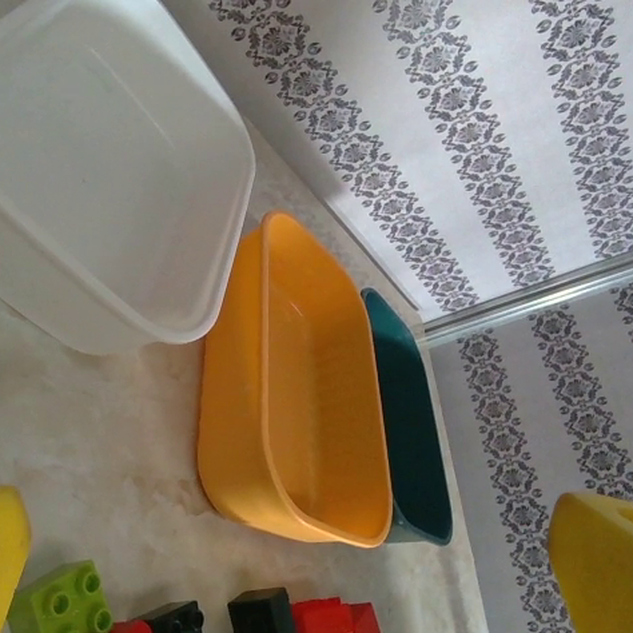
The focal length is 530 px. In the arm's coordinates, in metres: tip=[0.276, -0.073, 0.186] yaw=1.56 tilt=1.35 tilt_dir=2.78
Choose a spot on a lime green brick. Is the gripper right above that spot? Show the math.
Lime green brick: at (62, 606)
Spot straight below the gripper: left of the picture
Error right in the picture ≈ 0.069 m
Error up in the picture ≈ 0.015 m
Picture right, in the arm's axes = (cos(yaw), sin(yaw)) = (cos(1.56), sin(1.56)) = (0.011, 1.000)
Picture up, in the arm's axes = (-sin(yaw), cos(yaw)) = (-1.000, 0.011)
Move = error right * picture right + error up * picture up = 0.069 * (0.011, 1.000) + 0.015 * (-1.000, 0.011) = (-0.014, 0.069) m
Goal = tip + move = (0.276, -0.073) + (-0.014, 0.069) = (0.262, -0.004) m
Length of the move = sqrt((-0.014)^2 + 0.069^2) = 0.070 m
Lined up (within 0.02 m)? 0.070 >= 0.02, so no
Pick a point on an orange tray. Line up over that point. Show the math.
Orange tray: at (290, 437)
Spot straight below the gripper: left of the picture
Error right in the picture ≈ 0.250 m
Error up in the picture ≈ 0.176 m
Picture right, in the arm's axes = (cos(yaw), sin(yaw)) = (cos(1.56), sin(1.56)) = (0.011, 1.000)
Picture up, in the arm's axes = (-sin(yaw), cos(yaw)) = (-1.000, 0.011)
Move = error right * picture right + error up * picture up = 0.250 * (0.011, 1.000) + 0.176 * (-1.000, 0.011) = (-0.173, 0.252) m
Goal = tip + move = (0.276, -0.073) + (-0.173, 0.252) = (0.103, 0.179) m
Length of the move = sqrt((-0.173)^2 + 0.252^2) = 0.306 m
Lined up before the move (within 0.02 m)? 0.306 >= 0.02, so no
